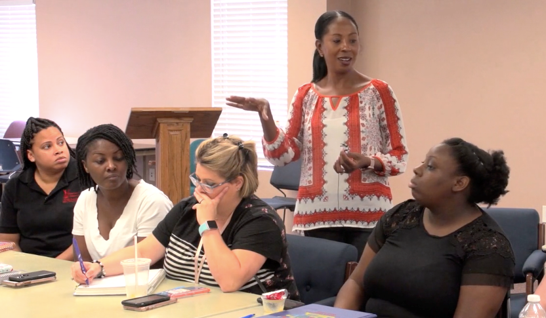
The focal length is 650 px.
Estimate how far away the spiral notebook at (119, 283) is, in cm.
232.8
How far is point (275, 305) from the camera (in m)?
2.00
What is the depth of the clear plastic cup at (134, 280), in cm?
223.2
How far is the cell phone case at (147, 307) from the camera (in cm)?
210.4
